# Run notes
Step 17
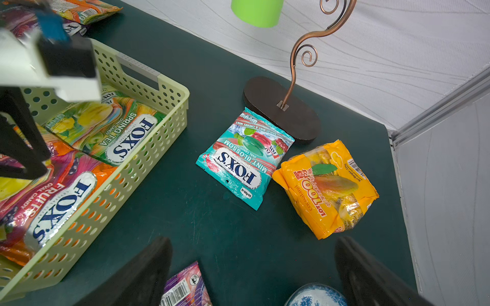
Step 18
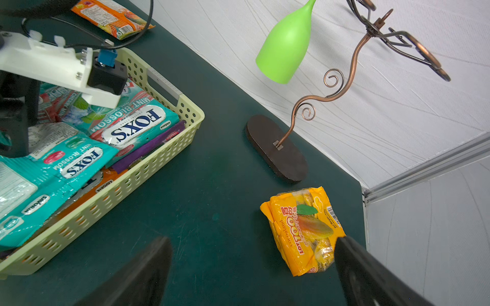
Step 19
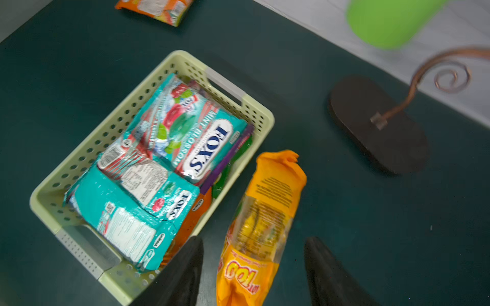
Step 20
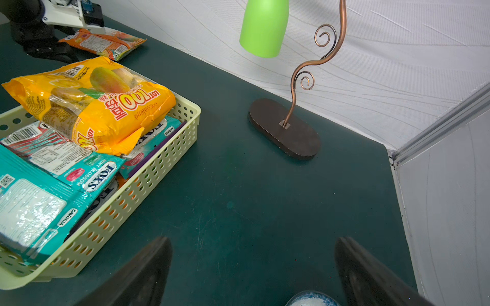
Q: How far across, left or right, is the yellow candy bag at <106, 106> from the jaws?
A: Left: 207 millimetres
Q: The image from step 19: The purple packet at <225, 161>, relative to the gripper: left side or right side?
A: Left
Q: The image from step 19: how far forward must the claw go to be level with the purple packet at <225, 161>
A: 190 millimetres
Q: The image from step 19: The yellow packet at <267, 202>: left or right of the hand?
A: Right
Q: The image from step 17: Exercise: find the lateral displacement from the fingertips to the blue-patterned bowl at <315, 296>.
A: Right: 87 millimetres
